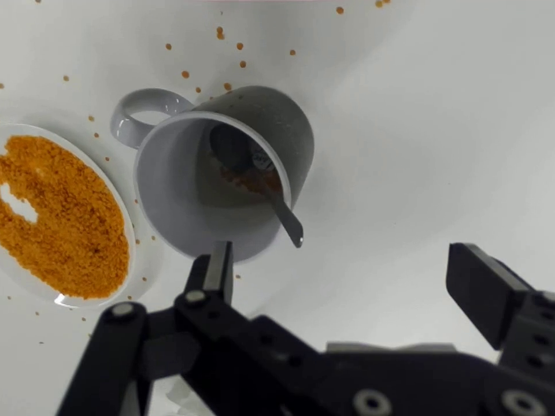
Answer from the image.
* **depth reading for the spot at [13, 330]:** 465 millimetres
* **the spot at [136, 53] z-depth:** 288 millimetres
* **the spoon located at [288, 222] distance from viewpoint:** 193 millimetres
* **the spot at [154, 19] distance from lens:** 276 millimetres
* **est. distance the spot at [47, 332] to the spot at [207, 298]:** 438 millimetres
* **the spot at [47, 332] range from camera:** 450 millimetres
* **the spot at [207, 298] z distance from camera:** 110 millimetres
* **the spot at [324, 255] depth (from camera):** 322 millimetres
